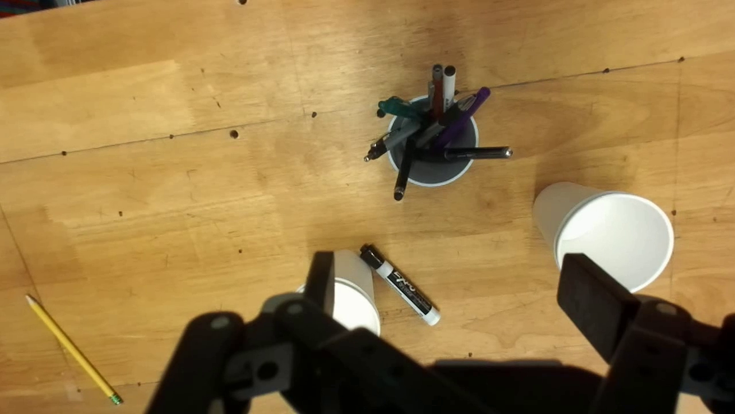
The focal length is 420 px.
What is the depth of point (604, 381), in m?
0.079
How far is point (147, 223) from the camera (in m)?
0.490
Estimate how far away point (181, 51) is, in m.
0.436
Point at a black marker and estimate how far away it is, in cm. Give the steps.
Location: (405, 290)
Edge pixels: (362, 246), (438, 321)
Apparent size = sqrt((438 - 362)**2 + (321 - 246)**2) = 107 px
Actual size ~ 12.3 cm
Distance from the camera = focal length * actual size / apparent size = 420 * 12.3 / 107 = 48.3 cm
